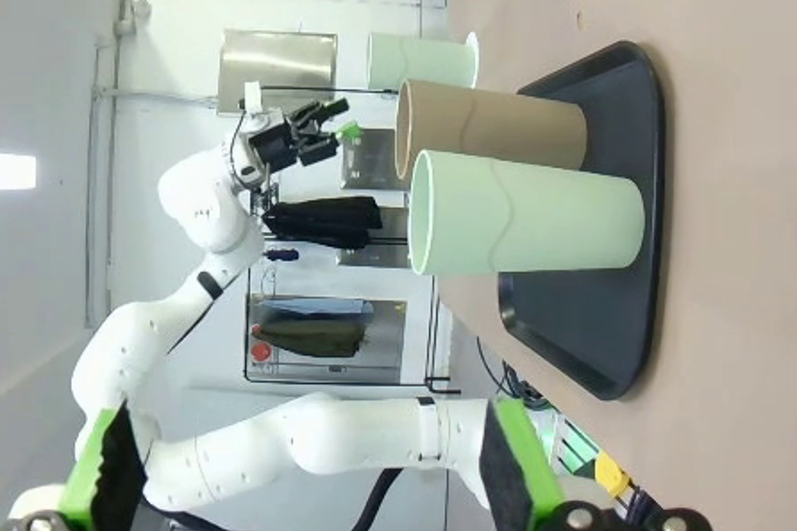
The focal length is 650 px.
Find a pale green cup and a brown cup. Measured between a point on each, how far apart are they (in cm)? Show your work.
Pale green cup: at (485, 217), depth ≈ 40.1 cm
Brown cup: at (442, 118), depth ≈ 50.1 cm
Offset across the image ≈ 8.1 cm
Depth offset = 50.1 - 40.1 = 10.0 cm
Distance = √(offset across the image² + depth offset²) = √(8.1² + 10.0²) = 12.9 cm
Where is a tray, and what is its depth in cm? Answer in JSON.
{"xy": [588, 320], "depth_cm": 48.9}
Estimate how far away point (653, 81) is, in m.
0.380
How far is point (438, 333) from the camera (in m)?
4.210
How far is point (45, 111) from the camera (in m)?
3.461
